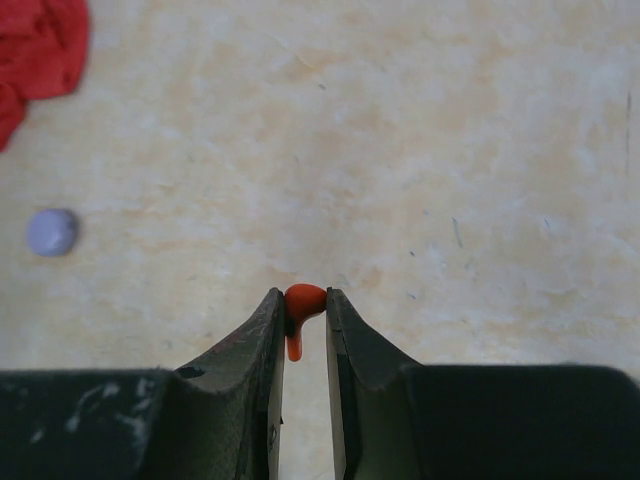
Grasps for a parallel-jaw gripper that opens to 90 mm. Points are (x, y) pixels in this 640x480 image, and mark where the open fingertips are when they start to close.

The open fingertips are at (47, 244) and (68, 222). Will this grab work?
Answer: No

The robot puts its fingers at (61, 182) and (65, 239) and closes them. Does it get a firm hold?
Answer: No

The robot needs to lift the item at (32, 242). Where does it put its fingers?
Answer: [[50, 267], [66, 201]]

